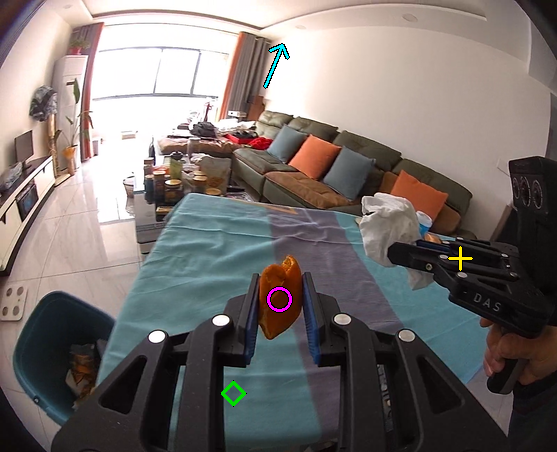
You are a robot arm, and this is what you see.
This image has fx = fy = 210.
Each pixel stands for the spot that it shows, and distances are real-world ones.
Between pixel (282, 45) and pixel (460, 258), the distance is 416 cm.
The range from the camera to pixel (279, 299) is 10 cm.
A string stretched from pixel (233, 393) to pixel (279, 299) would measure 13 cm.
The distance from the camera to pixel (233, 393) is 15 cm.
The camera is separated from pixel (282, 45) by 278 cm.
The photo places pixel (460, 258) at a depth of 14 cm.
